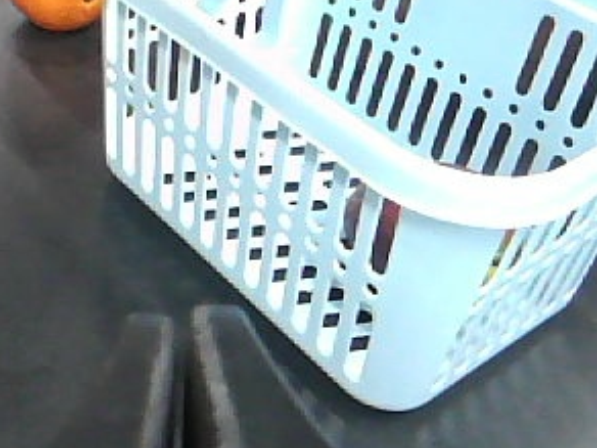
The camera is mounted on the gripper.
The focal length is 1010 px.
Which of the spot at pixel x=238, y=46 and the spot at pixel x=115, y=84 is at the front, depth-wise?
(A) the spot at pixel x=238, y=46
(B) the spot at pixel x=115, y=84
A
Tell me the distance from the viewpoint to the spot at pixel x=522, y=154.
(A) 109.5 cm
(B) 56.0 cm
B
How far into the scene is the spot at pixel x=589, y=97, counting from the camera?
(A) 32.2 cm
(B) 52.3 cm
B
